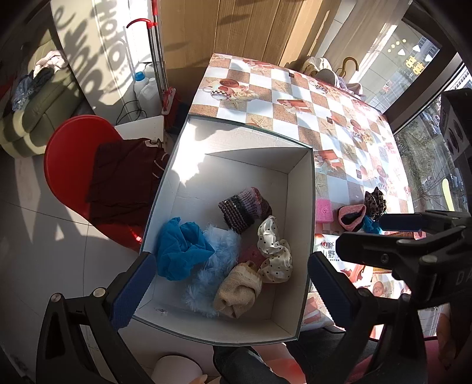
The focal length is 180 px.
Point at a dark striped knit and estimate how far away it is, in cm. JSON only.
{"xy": [245, 207], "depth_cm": 27.0}
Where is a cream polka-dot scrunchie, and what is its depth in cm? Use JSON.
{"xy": [274, 254], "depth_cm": 23.5}
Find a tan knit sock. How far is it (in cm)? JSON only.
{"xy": [236, 292], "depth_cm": 21.0}
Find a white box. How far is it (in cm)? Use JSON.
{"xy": [299, 207], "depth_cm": 27.5}
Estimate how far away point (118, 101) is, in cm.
76.9
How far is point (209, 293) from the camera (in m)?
0.22
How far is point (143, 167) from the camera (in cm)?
55.7
